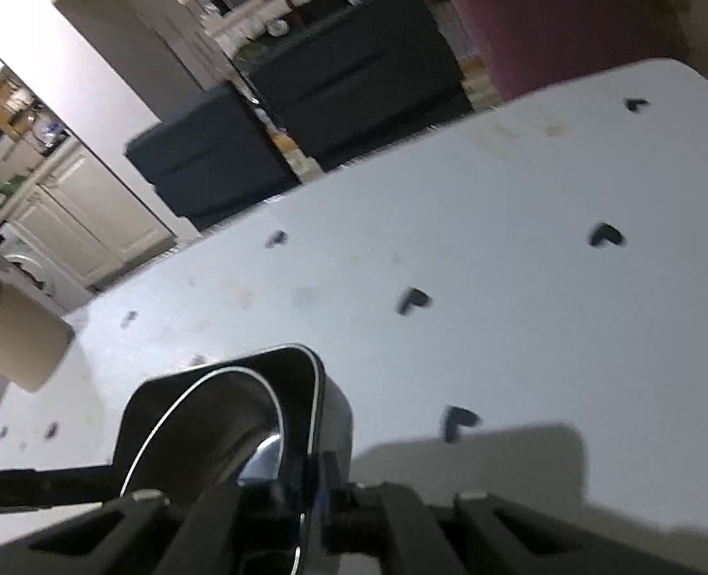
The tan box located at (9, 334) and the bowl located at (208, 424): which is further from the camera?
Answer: The tan box
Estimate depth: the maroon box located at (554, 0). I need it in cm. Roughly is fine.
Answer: ~138 cm
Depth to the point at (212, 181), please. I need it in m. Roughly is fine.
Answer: ~1.10 m
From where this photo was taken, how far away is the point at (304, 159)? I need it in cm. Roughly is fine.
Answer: ~110 cm
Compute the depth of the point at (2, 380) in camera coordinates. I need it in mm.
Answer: ~1065 mm
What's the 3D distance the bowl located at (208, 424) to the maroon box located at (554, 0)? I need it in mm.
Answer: ~1794 mm
